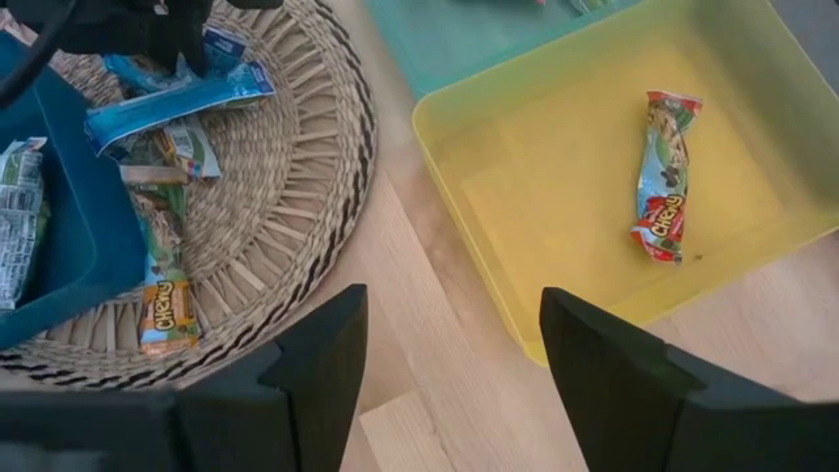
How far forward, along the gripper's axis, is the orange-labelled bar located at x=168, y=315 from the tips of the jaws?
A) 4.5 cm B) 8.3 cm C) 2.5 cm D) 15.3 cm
D
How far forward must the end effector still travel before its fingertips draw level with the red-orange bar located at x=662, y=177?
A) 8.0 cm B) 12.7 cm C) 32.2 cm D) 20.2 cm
D
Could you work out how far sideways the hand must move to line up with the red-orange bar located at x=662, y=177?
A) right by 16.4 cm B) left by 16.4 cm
A
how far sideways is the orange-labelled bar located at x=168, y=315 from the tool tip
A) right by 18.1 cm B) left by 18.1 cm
B
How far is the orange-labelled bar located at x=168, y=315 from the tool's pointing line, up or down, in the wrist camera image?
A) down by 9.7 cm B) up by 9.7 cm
A
